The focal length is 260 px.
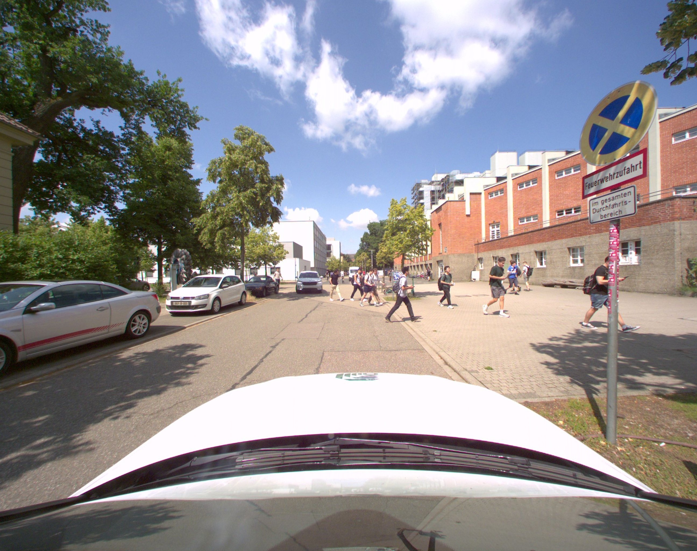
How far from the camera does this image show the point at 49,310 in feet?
14.2

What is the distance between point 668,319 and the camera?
6936 mm

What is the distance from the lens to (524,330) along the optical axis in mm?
6507

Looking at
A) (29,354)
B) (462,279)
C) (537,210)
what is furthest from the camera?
(462,279)

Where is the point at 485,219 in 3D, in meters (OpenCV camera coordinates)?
(14.63, -5.96, 28.89)

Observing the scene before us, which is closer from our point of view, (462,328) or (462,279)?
(462,328)

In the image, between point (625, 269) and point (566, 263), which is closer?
point (625, 269)

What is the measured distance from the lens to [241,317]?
30.4ft

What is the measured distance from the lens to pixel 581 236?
15.6 metres

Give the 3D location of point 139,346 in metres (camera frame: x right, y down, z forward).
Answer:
(-4.57, 1.54, 5.57)

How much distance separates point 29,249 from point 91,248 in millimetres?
1513

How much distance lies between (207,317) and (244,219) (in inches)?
203

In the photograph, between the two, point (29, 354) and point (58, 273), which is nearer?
point (29, 354)

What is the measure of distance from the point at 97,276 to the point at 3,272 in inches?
84.2

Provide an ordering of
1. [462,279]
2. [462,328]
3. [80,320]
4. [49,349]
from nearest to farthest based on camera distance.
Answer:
[49,349] < [80,320] < [462,328] < [462,279]

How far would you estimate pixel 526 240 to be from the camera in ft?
67.2

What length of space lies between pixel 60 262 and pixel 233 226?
249 inches

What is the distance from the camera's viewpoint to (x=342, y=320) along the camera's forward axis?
27.9 ft

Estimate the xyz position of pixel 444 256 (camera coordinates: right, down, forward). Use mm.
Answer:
(10608, -2029, 30471)

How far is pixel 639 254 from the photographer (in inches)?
500

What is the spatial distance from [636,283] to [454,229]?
17526 mm

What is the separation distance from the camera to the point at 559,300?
38.3 ft

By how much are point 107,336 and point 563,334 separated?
9949 millimetres
